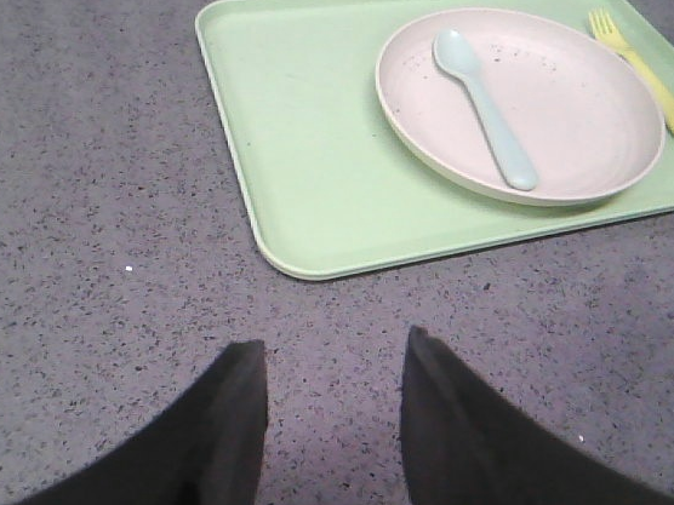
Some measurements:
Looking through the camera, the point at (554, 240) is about 37.1 cm away.
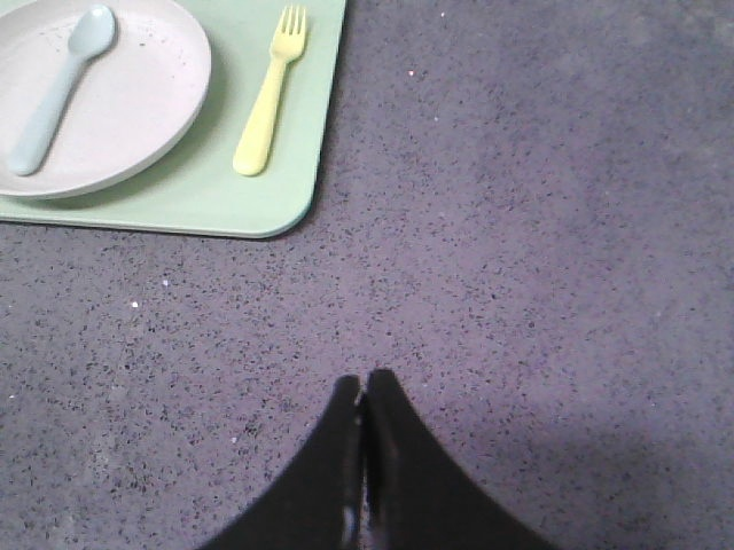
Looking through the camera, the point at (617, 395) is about 30.5 cm away.
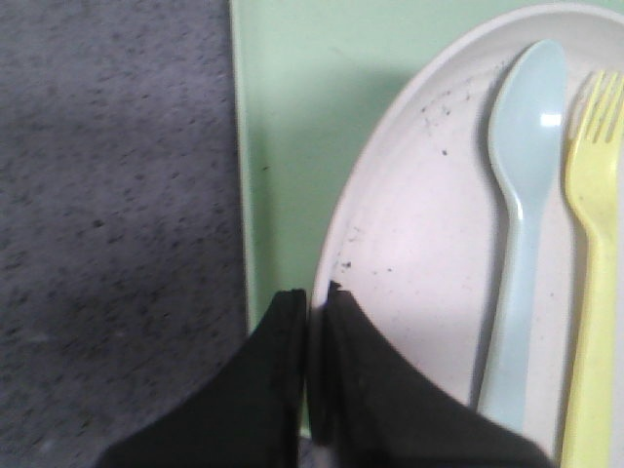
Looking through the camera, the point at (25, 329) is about 17.7 cm away.
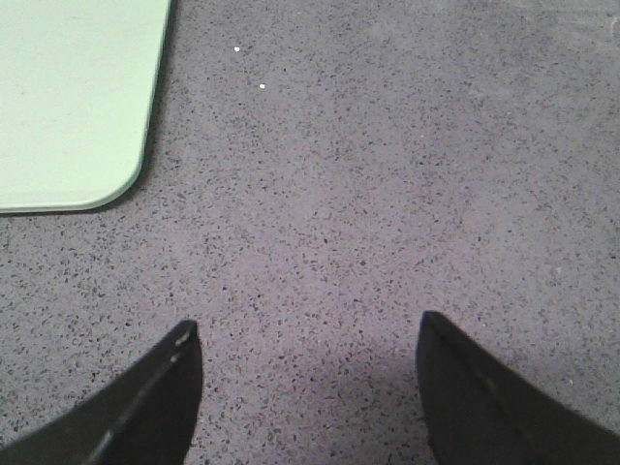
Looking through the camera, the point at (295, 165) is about 32.2 cm away.
